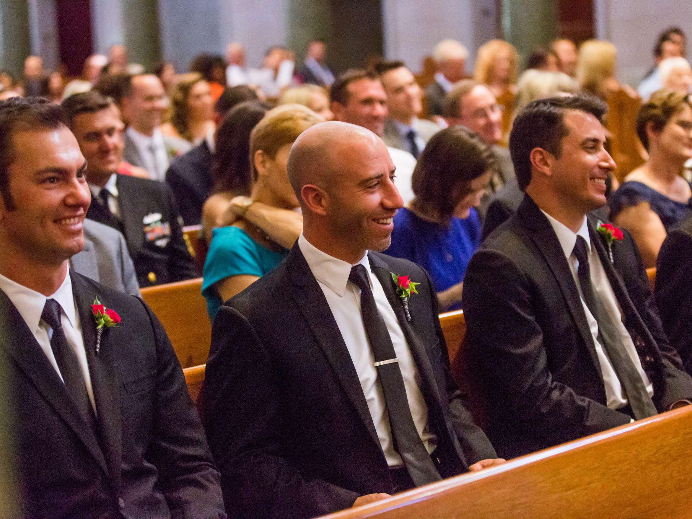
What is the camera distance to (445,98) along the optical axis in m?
5.69

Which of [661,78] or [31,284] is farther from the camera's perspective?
[661,78]

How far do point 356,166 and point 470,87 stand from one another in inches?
129

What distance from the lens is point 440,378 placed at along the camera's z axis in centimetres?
231

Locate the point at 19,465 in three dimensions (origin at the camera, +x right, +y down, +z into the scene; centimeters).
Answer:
(-68, 43, 176)

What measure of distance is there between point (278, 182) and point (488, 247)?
82 centimetres

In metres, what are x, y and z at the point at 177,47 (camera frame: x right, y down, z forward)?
(-3.01, -3.79, 15.06)

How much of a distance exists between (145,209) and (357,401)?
7.07 ft

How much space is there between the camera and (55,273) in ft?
6.25

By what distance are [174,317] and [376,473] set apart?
1584 mm

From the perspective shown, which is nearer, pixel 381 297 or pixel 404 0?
pixel 381 297

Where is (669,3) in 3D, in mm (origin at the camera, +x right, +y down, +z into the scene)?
(4080, -3238, 10549)

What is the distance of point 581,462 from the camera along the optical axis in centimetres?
176

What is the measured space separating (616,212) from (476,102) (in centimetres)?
143

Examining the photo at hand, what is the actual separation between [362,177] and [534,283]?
0.67 meters

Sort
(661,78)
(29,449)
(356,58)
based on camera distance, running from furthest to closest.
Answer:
(356,58) → (661,78) → (29,449)

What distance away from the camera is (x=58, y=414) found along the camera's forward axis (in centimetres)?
179

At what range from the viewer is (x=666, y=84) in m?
6.76

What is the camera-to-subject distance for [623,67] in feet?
36.6

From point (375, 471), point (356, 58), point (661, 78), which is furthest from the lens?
point (356, 58)

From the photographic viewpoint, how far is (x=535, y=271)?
2.53m

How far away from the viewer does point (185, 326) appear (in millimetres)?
3494
